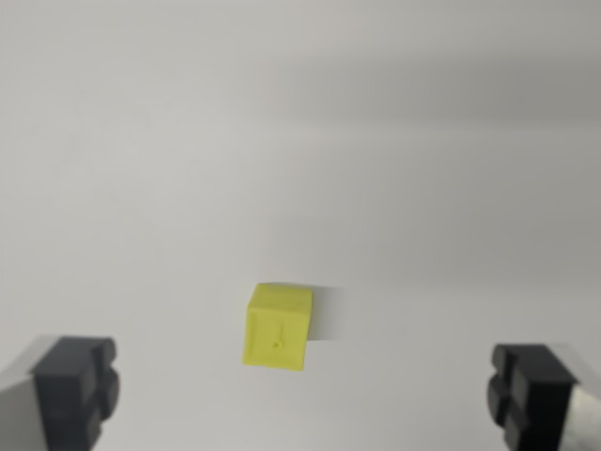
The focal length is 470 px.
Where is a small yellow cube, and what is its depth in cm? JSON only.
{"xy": [276, 325], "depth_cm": 40.7}
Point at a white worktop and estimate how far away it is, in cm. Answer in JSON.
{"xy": [282, 142], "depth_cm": 41.6}
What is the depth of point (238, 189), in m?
0.429
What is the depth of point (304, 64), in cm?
39.9
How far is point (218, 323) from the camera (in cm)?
46.5
